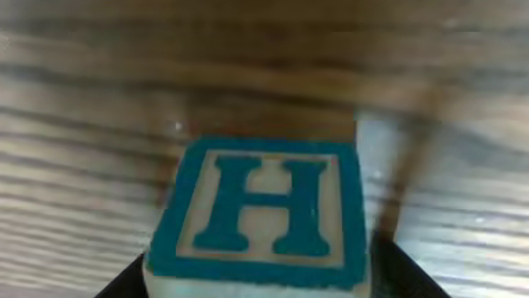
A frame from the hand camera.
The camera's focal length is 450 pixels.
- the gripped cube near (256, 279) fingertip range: 4.0 cm.
